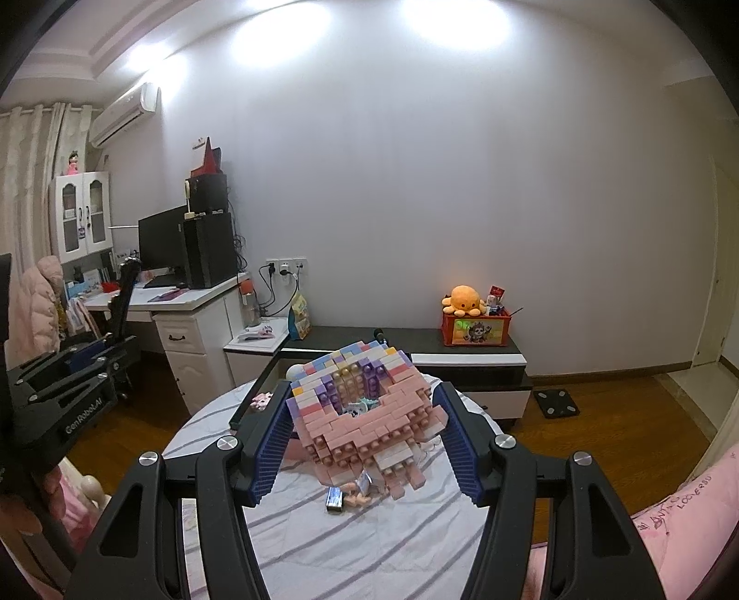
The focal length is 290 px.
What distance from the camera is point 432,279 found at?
1438 millimetres

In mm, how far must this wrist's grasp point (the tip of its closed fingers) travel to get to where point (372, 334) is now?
1350

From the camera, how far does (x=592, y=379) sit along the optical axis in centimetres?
148.3

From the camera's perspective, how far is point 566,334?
142.6cm

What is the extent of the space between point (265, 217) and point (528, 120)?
5.033 feet

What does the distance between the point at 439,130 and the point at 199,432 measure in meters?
1.50

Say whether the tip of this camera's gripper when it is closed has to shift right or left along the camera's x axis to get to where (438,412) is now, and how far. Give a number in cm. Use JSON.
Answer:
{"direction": "right", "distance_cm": 2.5}

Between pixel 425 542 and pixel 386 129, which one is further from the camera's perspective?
pixel 386 129

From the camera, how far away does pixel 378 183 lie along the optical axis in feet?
4.25

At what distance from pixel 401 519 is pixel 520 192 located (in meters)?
1.48

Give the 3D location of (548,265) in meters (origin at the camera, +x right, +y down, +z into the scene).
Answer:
(1.016, -0.279, 1.307)

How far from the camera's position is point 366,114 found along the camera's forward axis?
1165 mm

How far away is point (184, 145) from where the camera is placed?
4.319 ft

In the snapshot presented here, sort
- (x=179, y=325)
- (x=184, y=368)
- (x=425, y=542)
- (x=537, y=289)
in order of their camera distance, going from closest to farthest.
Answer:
(x=425, y=542), (x=179, y=325), (x=184, y=368), (x=537, y=289)

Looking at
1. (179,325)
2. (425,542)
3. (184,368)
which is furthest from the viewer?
(184,368)

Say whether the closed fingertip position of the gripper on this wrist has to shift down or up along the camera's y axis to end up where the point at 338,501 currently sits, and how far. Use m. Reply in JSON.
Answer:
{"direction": "down", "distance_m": 0.192}

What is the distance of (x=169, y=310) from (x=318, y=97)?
1.30 meters

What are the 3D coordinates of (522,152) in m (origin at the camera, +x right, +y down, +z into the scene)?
(0.817, -0.846, 1.116)

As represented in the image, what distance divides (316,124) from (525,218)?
1.18 m

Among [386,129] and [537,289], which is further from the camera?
[537,289]

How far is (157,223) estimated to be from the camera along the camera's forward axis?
4.446 feet

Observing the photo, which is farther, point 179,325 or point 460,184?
point 460,184

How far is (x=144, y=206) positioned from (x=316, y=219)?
1.39m

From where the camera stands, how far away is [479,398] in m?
1.21

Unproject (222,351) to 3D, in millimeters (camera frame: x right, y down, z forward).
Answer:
(-712, 175, 1311)

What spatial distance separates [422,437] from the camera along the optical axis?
0.09 metres

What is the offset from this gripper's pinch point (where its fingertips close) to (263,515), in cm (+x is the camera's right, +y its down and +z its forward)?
(-12.7, 21.2, 14.6)
